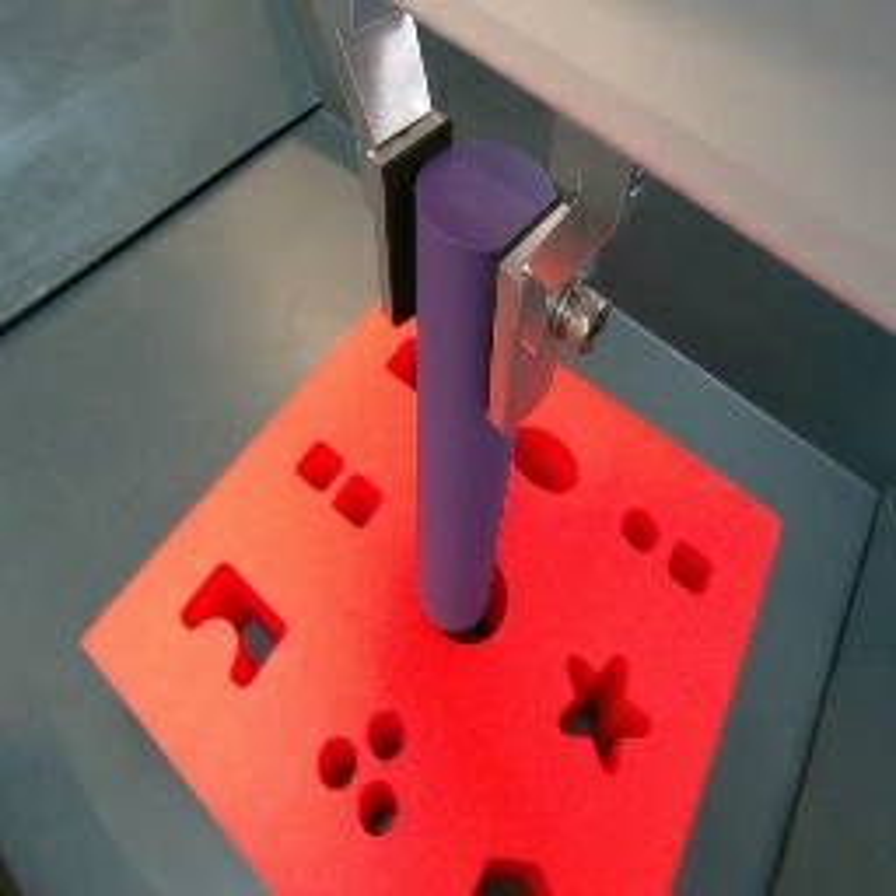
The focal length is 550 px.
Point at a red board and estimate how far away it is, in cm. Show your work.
Pixel: (278, 649)
Endpoints: (162, 549), (718, 728)
Apparent span = sqrt((718 - 162)**2 + (728 - 549)**2) = 584 px
True span ~ 24.7 cm
Distance = focal length * true span / apparent span = 550 * 24.7 / 584 = 23.3 cm
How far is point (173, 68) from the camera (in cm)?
43.1
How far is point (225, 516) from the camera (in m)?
0.256
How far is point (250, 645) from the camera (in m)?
0.270
